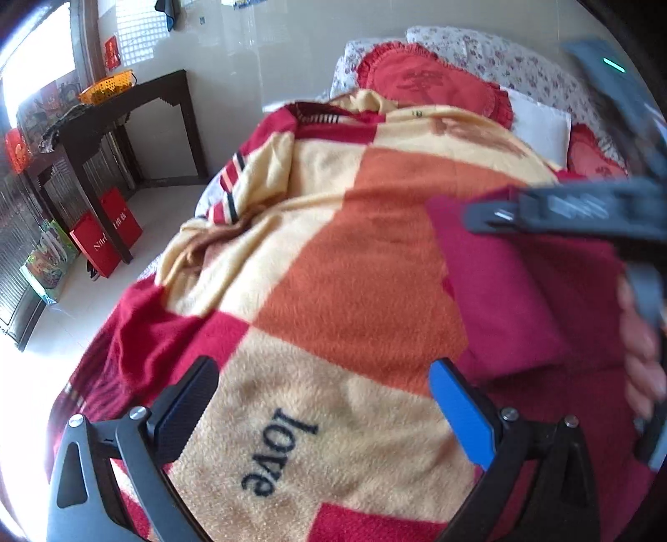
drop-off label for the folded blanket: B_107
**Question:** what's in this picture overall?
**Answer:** A bed with a colorful patchwork-style blanket and ruffled pillows in a tiled room, seen past gripper jaws, with a dark table and bags in the background.

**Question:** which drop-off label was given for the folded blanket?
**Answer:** B_107

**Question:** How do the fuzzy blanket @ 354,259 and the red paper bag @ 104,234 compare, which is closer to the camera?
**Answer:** The fuzzy blanket is the nearer one.

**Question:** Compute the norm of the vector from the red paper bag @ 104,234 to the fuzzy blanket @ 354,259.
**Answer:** 127.8 centimetres or so.

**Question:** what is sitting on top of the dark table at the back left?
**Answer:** An orange-yellow basket is on the dark table.

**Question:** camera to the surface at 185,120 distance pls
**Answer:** Close to 114.6 centimetres.

